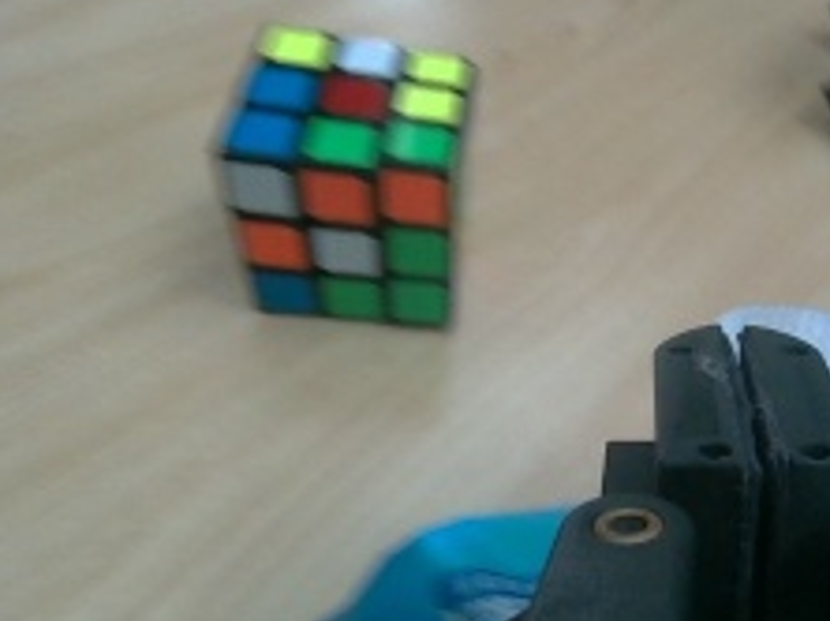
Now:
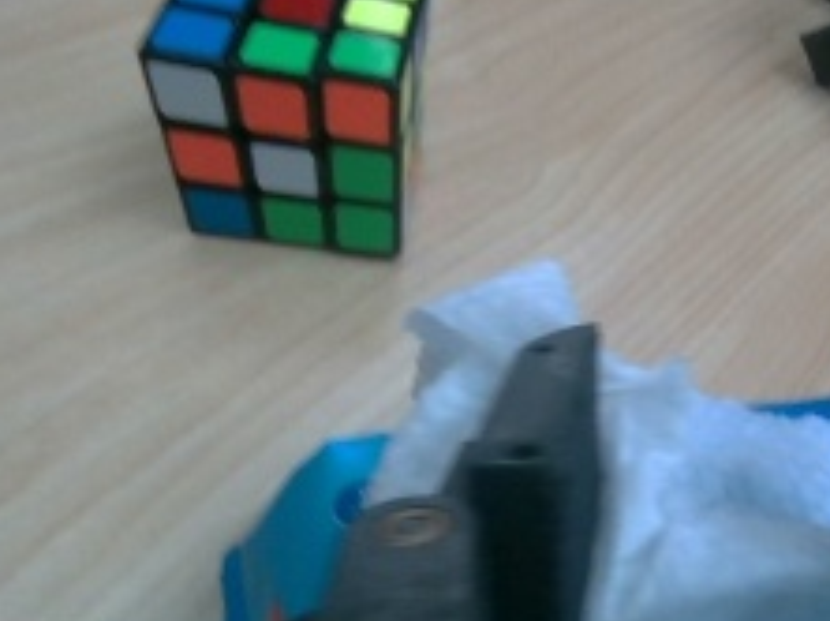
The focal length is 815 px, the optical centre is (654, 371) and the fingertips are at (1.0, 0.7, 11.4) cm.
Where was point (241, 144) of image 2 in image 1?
[305, 231]
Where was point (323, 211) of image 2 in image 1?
[380, 288]
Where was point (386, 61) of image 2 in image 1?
[438, 148]
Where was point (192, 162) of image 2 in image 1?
[261, 250]
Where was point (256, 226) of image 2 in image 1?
[316, 303]
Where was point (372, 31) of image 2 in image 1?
[423, 120]
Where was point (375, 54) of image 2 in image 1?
[428, 141]
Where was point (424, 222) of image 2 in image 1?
[471, 290]
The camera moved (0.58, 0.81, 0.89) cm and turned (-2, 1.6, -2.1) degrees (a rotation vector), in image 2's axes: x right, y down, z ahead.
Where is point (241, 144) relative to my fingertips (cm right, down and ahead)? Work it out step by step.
Match in image 1: (305, 231)
Lens distortion: small
With the camera's turn undone = (305, 231) rotated by (2, -1.6, 2.1) degrees = (281, 186)
Disparity in y = 186 − 144 = 42 px
Pixels from centre = 186 − 371 = -185 px
Depth = (focal length × move down − pixels from centre × move ahead) ÷ disparity = (815 × 0.81 − (-185) × 0.89) ÷ 42 = (660.15 − (-164.65)) ÷ 42 = 824.8 ÷ 42 = 19.6 cm
Right of the camera = (x − centre x) × depth ÷ focal length = (241 − 654) × 19.6 ÷ 815 = -9.9 cm
Down from the camera = (y − centre y) × depth ÷ focal length = (144 − 371) × 19.6 ÷ 815 = -5.5 cm
From the fingertips = (right, down, depth) − fingertips = (-9.9, -5.5, 19.6) − (1.0, 0.7, 11.4) = (-10.9, -6.2, 8.2) cm
Is that point where the fingertips would close? no
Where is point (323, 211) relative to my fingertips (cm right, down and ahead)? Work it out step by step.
Match in image 1: (380, 288)
Lens distortion: small
With the camera's turn undone = (380, 288) rotated by (2, -1.6, 2.1) degrees = (357, 248)
Disparity in y = 248 − 211 = 37 px
Pixels from centre = 248 − 371 = -123 px
Depth = (focal length × move down − pixels from centre × move ahead) ÷ disparity = (815 × 0.81 − (-123) × 0.89) ÷ 37 = (660.15 − (-109.47)) ÷ 37 = 769.62 ÷ 37 = 20.8 cm
Right of the camera = (x − centre x) × depth ÷ focal length = (323 − 654) × 20.8 ÷ 815 = -8.4 cm
Down from the camera = (y − centre y) × depth ÷ focal length = (211 − 371) × 20.8 ÷ 815 = -4.1 cm
From the fingertips = (right, down, depth) − fingertips = (-8.4, -4.1, 20.8) − (1.0, 0.7, 11.4) = (-9.4, -4.8, 9.4) cm
Is that point where the fingertips would close? no
